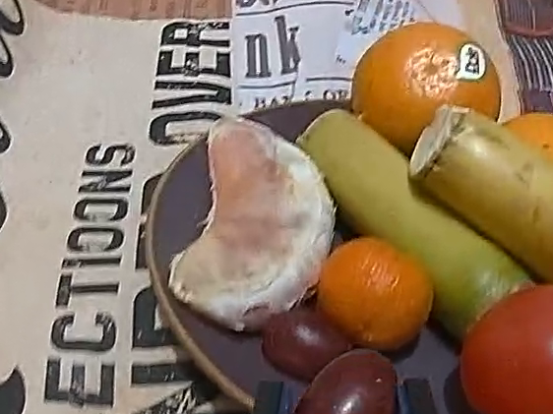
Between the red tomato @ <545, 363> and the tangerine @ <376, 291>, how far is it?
~0.056 m
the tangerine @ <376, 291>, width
~0.037 m
